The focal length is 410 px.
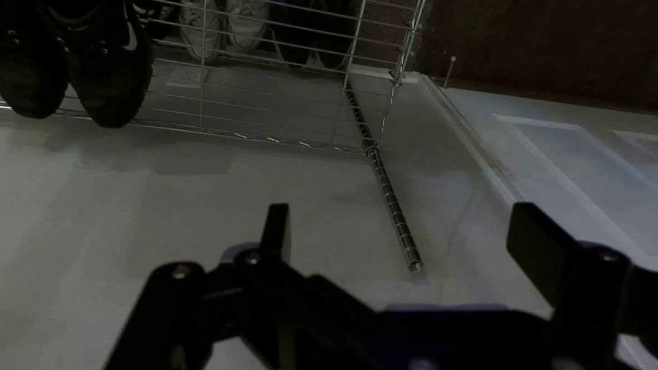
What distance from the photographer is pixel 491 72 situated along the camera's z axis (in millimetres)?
1377

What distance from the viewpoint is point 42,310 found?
0.442m

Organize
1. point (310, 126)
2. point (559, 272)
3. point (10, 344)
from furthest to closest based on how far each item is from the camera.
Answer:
point (310, 126) → point (10, 344) → point (559, 272)

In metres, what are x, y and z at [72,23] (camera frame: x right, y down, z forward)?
(-0.328, -0.207, 0.518)

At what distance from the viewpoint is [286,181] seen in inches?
28.28

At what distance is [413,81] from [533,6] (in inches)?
17.06

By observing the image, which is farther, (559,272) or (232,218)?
(232,218)

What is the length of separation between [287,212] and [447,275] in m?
0.492

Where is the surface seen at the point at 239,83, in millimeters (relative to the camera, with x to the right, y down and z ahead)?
(-224, -257, 1020)

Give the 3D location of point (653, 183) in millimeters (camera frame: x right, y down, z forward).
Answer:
(782, -4, 985)

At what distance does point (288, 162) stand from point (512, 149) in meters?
0.577

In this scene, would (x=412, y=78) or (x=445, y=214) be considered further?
(x=412, y=78)

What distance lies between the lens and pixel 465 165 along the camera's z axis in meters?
0.885

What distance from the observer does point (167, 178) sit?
2.185 ft

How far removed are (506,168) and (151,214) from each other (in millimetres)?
730

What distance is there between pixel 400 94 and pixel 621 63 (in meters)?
0.855

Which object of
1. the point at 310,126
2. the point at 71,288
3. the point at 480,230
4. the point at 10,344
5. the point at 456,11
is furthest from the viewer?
the point at 456,11

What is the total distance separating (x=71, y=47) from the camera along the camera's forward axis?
1.806ft

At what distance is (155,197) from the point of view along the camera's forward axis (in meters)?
0.622

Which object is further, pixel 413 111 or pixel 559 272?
pixel 413 111

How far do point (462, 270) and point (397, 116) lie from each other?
0.530 meters

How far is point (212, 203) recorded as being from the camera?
636 mm

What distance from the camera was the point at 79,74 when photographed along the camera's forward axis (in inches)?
23.10
